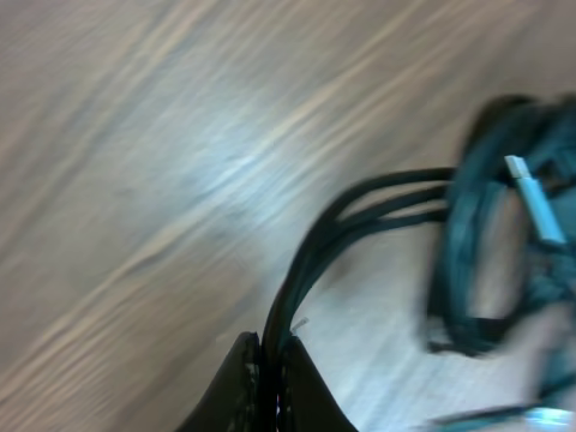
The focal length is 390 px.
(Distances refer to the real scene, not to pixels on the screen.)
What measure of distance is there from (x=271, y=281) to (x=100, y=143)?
0.154 meters

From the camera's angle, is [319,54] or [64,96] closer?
[64,96]

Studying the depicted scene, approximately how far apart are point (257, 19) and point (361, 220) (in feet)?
0.552

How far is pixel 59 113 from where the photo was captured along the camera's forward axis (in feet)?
0.864

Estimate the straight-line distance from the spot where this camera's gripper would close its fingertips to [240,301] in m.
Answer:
0.183

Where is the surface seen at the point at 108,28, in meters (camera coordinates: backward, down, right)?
(-0.272, -0.134, -0.128)

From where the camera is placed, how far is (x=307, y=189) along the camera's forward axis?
0.287m

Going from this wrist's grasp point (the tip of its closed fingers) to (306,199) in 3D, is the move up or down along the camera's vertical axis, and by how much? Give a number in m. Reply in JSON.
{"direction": "up", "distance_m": 0.046}

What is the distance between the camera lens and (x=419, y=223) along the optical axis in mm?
298

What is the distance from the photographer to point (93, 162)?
0.868 ft

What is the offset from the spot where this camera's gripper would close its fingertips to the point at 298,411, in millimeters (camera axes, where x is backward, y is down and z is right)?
(35, -4, 6)

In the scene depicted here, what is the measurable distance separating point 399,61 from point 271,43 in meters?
0.100

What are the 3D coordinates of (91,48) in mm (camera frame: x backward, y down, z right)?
(-270, -118, -139)

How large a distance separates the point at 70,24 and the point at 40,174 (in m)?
0.109

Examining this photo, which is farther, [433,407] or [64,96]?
[433,407]

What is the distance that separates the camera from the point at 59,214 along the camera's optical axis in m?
0.259

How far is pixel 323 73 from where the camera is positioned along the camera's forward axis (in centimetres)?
29.4

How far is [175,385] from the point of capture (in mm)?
264

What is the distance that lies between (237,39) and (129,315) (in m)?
0.212

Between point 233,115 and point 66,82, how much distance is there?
0.118m

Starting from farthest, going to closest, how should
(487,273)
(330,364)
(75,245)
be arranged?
(487,273) > (330,364) > (75,245)

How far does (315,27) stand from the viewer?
0.970ft

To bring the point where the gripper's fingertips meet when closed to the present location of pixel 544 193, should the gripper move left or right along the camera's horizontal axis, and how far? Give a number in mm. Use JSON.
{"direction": "right", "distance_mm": 116}

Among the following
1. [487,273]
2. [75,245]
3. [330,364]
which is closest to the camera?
[75,245]

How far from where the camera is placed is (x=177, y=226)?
0.888 feet

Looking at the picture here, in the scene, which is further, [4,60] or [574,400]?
[574,400]

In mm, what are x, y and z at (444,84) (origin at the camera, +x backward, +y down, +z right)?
(-309, -103, 123)
